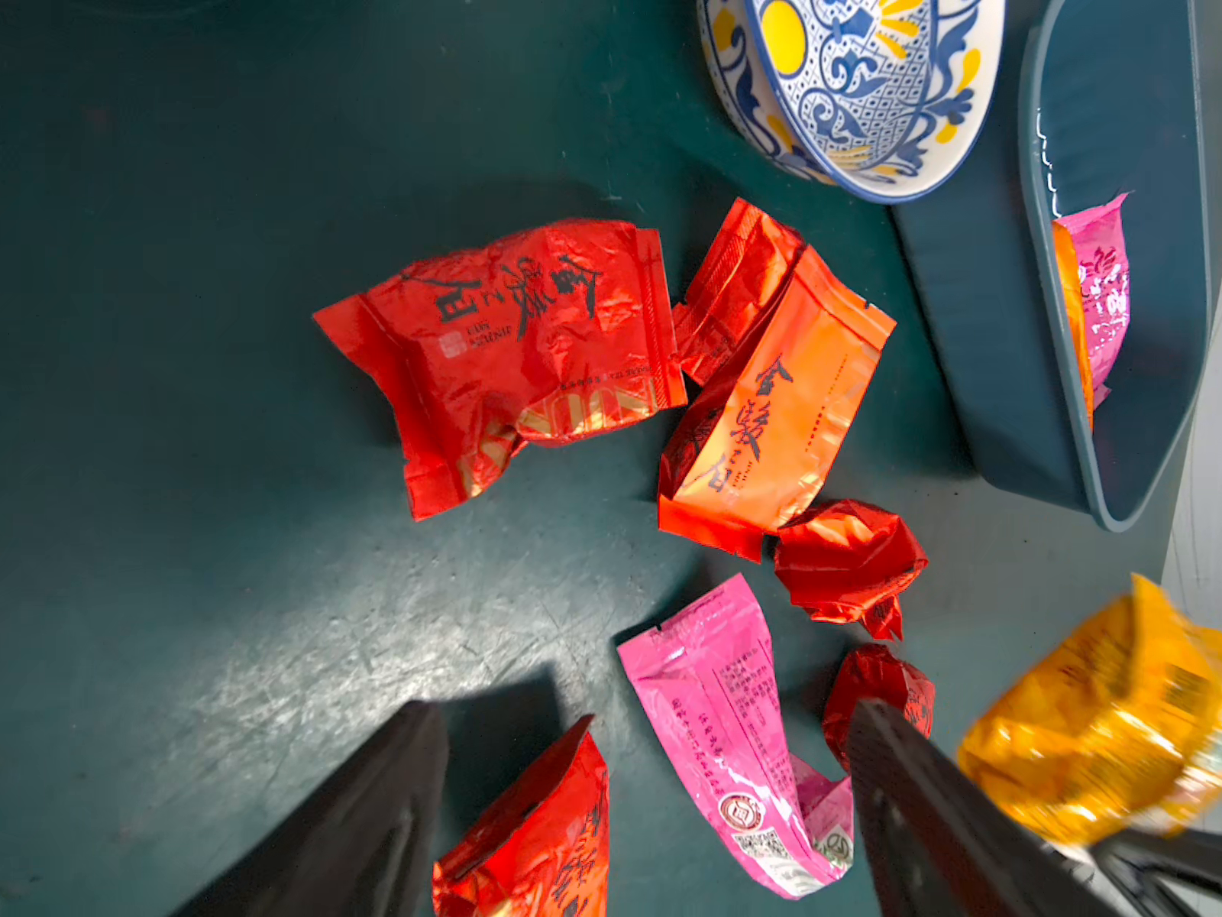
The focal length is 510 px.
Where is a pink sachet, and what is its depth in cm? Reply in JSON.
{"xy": [1096, 227], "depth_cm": 26.7}
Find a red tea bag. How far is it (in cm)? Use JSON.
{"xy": [515, 345], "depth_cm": 12.9}
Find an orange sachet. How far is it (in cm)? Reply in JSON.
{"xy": [750, 453], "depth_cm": 17.4}
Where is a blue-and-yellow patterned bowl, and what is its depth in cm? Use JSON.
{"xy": [851, 84], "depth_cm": 19.2}
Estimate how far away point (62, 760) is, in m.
0.113
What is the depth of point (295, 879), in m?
0.060
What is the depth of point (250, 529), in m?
0.126
